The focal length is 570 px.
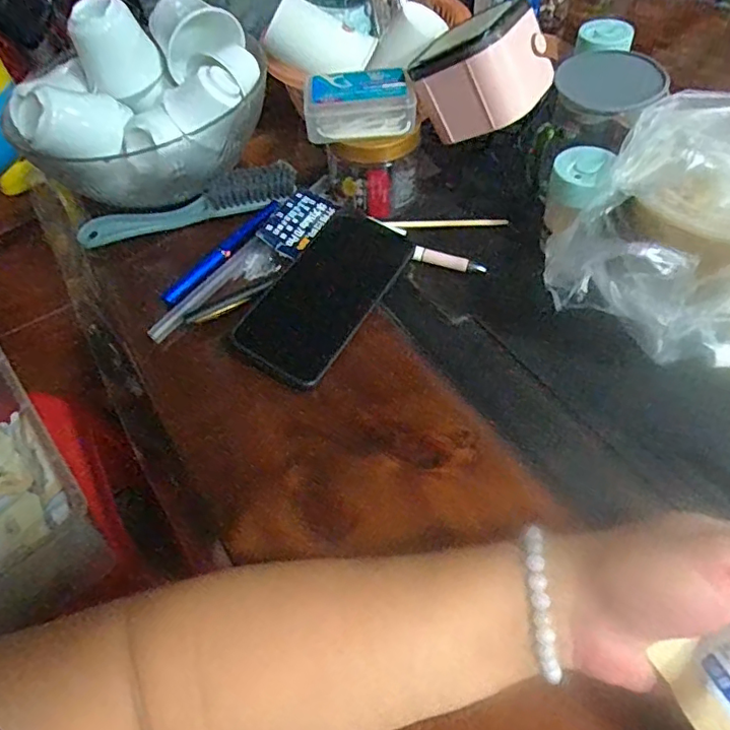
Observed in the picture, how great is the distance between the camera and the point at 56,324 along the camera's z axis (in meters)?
0.729

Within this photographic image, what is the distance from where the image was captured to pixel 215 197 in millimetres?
507

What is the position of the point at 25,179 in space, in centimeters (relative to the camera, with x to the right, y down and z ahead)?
(-38.6, -21.2, 62.8)

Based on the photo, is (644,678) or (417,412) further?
(417,412)

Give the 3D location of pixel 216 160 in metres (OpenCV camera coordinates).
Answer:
(-0.126, -0.173, 0.473)

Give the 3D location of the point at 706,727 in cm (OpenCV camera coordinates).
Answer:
(13.1, 14.0, 22.6)

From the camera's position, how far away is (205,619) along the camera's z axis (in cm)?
25.3

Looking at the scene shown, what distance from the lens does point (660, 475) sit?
14.47 inches

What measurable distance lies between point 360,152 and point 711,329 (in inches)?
12.04

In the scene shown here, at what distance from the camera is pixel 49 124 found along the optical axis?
1.390ft

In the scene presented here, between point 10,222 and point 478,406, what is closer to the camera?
point 478,406

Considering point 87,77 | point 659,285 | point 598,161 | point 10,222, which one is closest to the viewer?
point 659,285

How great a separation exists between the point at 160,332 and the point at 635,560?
0.350 m

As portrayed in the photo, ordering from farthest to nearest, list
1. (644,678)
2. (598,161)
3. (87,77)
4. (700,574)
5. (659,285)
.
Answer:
(87,77), (598,161), (659,285), (644,678), (700,574)

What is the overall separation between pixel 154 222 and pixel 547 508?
39.9 centimetres

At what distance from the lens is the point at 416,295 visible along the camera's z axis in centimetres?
45.4

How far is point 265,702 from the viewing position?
0.238 metres

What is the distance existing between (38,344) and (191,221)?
35.9cm

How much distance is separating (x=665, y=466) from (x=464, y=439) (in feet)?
0.421

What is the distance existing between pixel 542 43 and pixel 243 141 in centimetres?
25.5

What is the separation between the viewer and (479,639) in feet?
0.814

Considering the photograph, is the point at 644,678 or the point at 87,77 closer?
the point at 644,678

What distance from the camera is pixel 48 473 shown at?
520 millimetres
